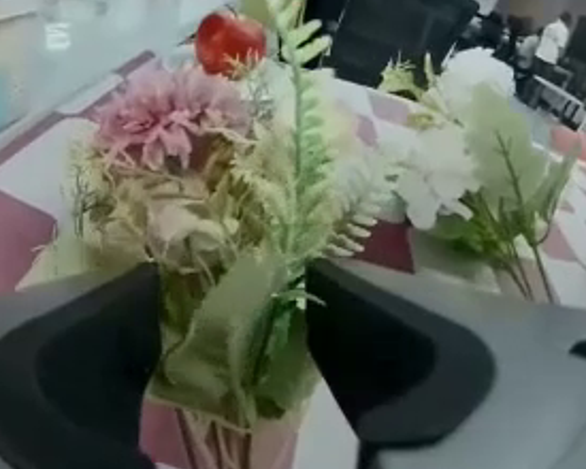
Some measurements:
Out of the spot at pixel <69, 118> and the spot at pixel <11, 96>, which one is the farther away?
The spot at pixel <11, 96>
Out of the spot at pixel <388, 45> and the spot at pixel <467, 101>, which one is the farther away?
The spot at pixel <388, 45>
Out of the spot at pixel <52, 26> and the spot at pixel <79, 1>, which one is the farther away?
The spot at pixel <79, 1>
